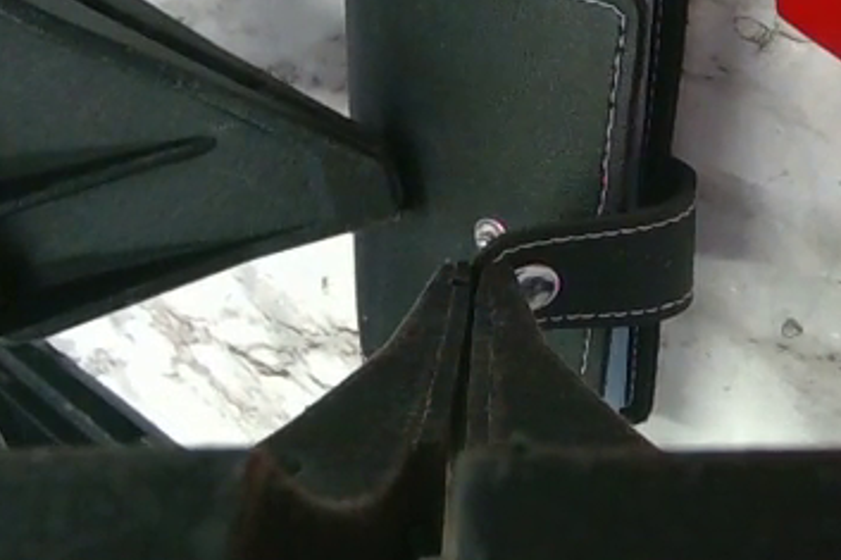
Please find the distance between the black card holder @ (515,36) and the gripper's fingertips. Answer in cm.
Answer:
It measures 4.1 centimetres.
